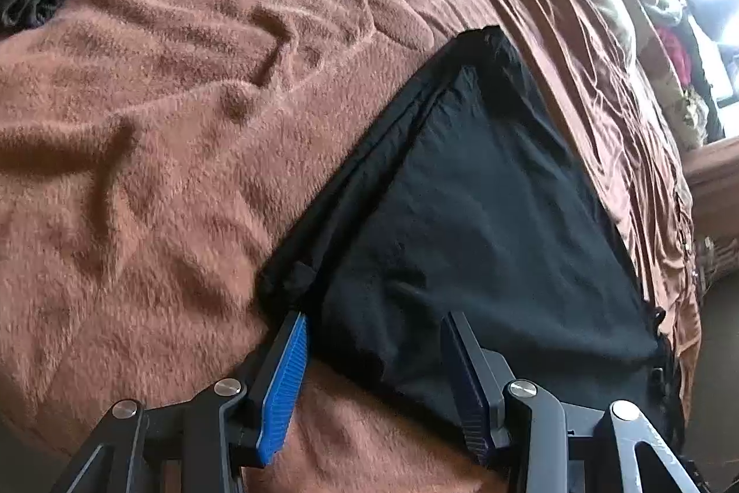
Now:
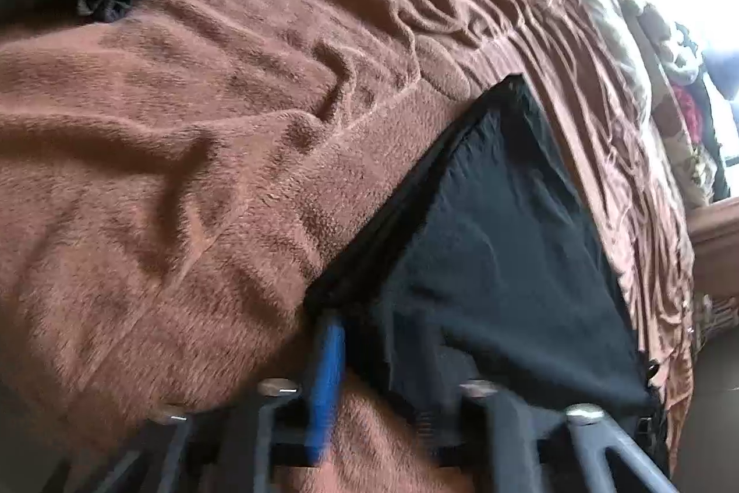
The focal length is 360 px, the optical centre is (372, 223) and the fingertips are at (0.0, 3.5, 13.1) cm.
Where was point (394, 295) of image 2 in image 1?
[360, 268]
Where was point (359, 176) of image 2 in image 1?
[306, 141]
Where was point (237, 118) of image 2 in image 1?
[164, 98]
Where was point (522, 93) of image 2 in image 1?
[499, 46]
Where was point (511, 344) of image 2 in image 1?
[504, 308]
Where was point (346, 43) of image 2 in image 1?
[287, 5]
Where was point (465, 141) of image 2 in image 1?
[439, 102]
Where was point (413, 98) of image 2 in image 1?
[368, 52]
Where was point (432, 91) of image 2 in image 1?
[389, 43]
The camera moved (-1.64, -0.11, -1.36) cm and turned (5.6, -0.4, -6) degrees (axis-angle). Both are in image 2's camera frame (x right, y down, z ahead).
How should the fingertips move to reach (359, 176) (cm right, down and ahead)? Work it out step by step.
Match in image 1: (306, 141)
Lens distortion: small
Corrected for the turn = (306, 141) rotated by (-5.6, 0.4, 6) degrees = (317, 171)
Shift in x = 317 - 359 = -42 px
Pixels from centre = 317 - 372 = -55 px
Depth = (focal length · move right - pixels from centre · move ahead) / shift = (360 · (-1.64) - (-55) · (-1.36)) / (-42) = (-590.4 - 74.8) / (-42) = -665.2 / (-42) = 15.8 cm
Right of the camera = (x - centre x) · depth / focal length = (359 - 372) · 15.8 / 360 = -0.6 cm
Down from the camera = (y - centre y) · depth / focal length = (176 - 223) · 15.8 / 360 = -2.1 cm
Offset = (right, down, depth) - fingertips = (-0.6, -2.1, 15.8) - (0.0, 3.5, 13.1) = (-0.6, -5.6, 2.7) cm
Between the fingers? no
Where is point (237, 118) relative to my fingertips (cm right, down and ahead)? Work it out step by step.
Match in image 1: (164, 98)
Lens distortion: too large to triangulate
Depth by eye ≈ 11.6 cm
Right of the camera ≈ -4.7 cm
Down from the camera ≈ -3.7 cm
Offset = (right, down, depth) - fingertips = (-4.7, -3.7, 11.6) - (0.0, 3.5, 13.1) = (-4.7, -7.2, -1.5) cm
Between the fingers? no
